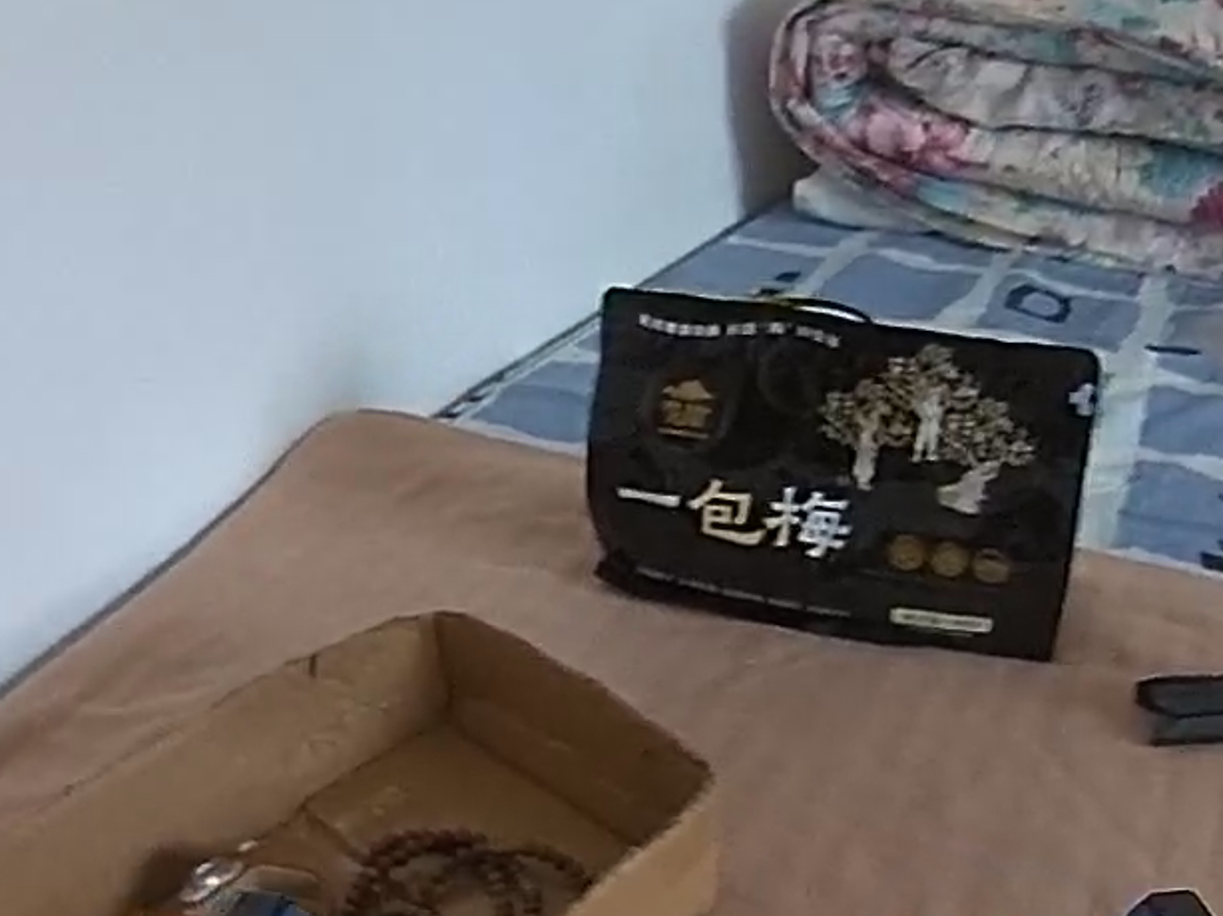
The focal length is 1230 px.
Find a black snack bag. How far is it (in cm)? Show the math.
Position in the image: (781, 464)
Edge pixels: (590, 432), (1078, 509)
Span in pixels = sqrt((1078 - 590)^2 + (509 - 432)^2) = 494 px
Real span: about 23.0 cm
Distance = focal length * real span / span in pixels = 1230 * 23.0 / 494 = 57.3 cm
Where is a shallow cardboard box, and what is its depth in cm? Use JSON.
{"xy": [439, 715], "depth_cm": 51.7}
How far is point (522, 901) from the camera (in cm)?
43.1
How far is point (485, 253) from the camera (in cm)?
86.9
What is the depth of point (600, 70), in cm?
95.1
